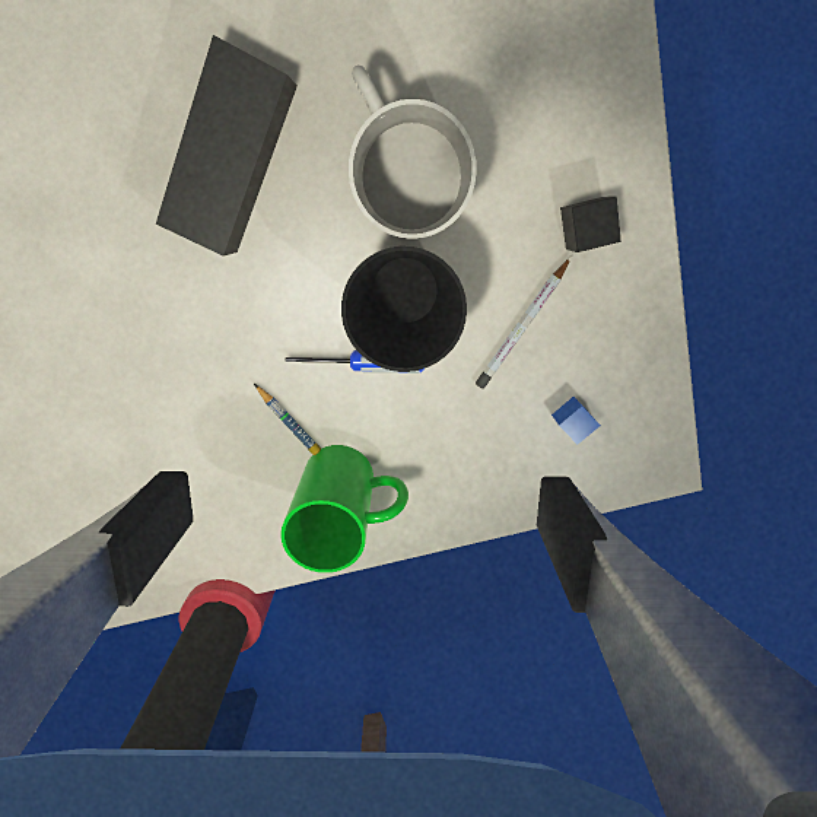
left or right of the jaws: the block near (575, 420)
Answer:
Right
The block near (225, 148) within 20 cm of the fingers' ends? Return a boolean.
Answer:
False
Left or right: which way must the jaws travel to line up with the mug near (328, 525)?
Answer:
Left
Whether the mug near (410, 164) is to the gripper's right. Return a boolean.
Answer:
True
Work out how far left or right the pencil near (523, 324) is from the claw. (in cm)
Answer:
Right by 11.3 cm
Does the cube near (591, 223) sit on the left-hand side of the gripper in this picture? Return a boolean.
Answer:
False
